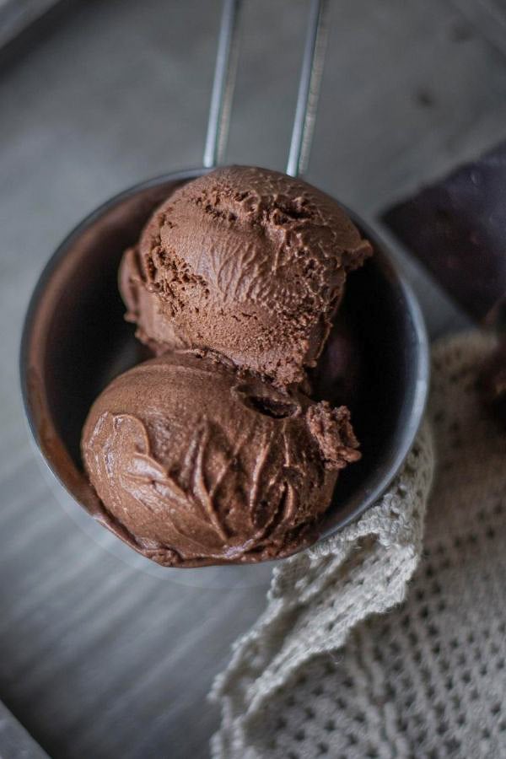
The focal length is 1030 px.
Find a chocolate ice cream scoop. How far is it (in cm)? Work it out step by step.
Position in the image: (213, 460)
Edges: (82, 439), (335, 480)
Apparent size = sqrt((335 - 82)**2 + (480 - 439)**2) = 256 px
Actual size ~ 5.3 cm
Distance = focal length * actual size / apparent size = 1030 * 5.3 / 256 = 21.3 cm
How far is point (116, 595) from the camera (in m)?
0.267
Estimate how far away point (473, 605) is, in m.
0.261
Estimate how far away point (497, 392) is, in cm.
26.6
